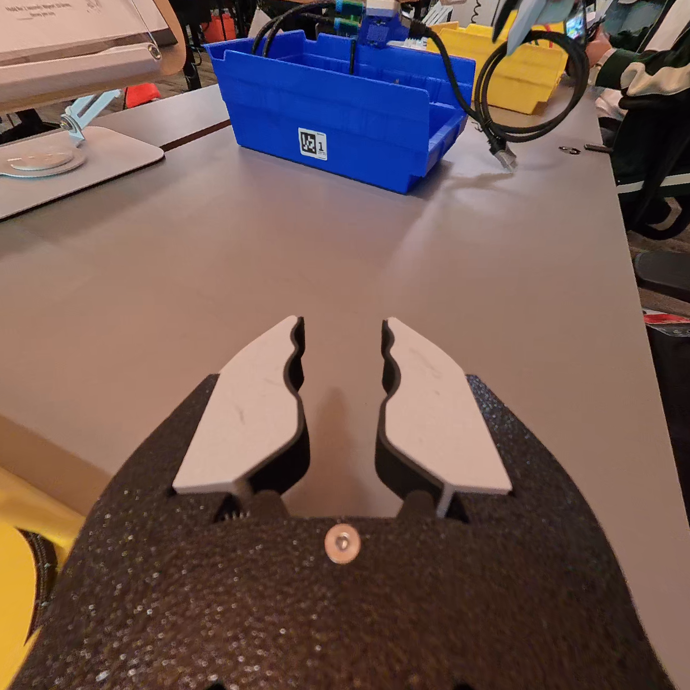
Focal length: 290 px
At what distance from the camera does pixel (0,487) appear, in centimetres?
It's about 12.2 centimetres away.
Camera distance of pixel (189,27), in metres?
It's 3.839 metres away.
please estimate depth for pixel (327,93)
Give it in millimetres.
Somewhere near 319 millimetres.
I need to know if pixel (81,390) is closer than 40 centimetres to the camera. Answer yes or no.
Yes
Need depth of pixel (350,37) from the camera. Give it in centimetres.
The camera is 43.4 centimetres from pixel (350,37).
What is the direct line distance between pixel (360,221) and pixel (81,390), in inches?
Around 11.2 inches.
